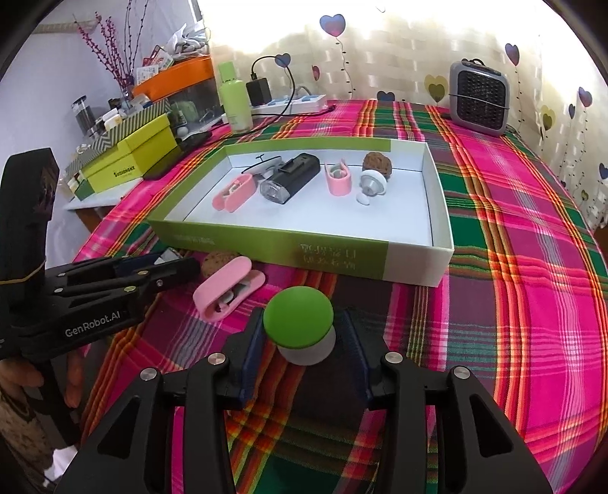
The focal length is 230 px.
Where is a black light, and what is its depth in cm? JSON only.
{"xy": [289, 179], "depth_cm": 20.6}
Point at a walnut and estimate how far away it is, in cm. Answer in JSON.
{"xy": [215, 262], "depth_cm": 15.0}
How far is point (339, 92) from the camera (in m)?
0.486
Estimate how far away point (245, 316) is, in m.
0.143
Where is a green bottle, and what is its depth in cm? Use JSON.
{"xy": [234, 99], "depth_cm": 35.2}
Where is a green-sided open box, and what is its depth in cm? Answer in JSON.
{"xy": [414, 262], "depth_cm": 12.0}
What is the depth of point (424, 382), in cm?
6.5
